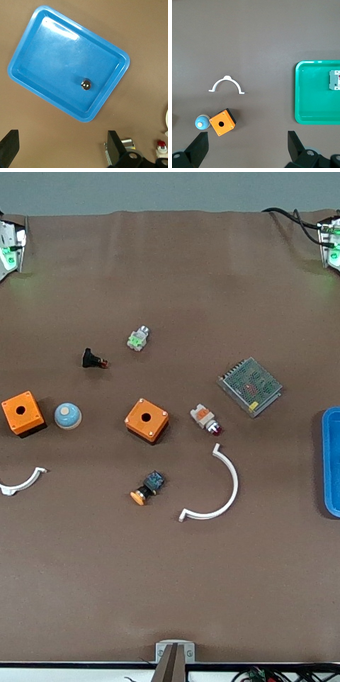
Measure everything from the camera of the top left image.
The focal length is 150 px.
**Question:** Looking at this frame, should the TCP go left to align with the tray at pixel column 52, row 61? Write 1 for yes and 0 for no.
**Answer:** 1

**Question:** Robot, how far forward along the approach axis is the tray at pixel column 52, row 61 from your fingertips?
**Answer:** 352 millimeters.

